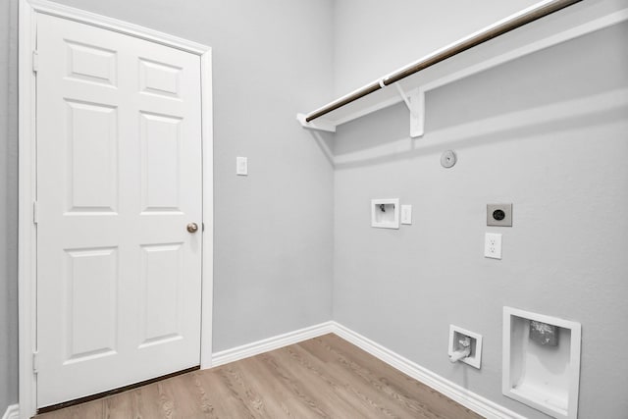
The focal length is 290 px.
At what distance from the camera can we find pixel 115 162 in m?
1.52

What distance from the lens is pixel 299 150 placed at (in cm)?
213

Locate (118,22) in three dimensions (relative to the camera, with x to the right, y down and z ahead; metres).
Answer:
(-1.01, -0.96, 1.50)

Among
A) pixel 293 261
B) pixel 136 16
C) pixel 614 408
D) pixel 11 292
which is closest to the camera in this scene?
pixel 614 408

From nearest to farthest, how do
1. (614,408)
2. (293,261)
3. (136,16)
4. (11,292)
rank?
(614,408)
(11,292)
(136,16)
(293,261)

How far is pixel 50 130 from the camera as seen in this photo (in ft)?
4.51

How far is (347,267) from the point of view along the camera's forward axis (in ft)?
7.14

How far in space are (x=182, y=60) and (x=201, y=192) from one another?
0.77m

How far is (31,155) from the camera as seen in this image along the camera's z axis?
52.7 inches

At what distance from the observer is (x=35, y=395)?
136 cm

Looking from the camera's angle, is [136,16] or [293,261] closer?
[136,16]

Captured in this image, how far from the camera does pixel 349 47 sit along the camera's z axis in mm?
2146

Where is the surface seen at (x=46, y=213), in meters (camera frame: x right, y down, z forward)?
(-1.26, 0.02, 1.38)

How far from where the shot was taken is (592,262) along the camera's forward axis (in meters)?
1.07

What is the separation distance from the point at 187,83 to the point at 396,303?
1814 millimetres

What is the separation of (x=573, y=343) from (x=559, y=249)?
0.35m

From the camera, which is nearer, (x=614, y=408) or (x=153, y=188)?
(x=614, y=408)

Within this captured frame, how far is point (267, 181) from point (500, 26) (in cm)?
145

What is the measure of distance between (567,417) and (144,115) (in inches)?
92.2

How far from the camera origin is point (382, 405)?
1439mm

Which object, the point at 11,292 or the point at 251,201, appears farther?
the point at 251,201

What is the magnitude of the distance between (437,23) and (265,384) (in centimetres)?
219

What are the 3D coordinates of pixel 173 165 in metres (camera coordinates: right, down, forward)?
(-0.81, -0.25, 1.67)
